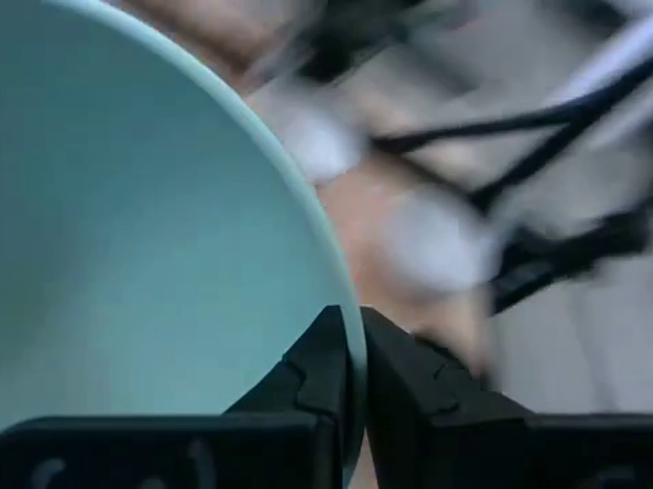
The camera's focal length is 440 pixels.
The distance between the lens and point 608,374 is 226 centimetres.
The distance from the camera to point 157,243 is 12 centimetres.
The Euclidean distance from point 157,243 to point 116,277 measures 2 centimetres.
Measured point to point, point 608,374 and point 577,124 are 211 centimetres apart.
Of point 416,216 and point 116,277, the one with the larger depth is point 416,216.
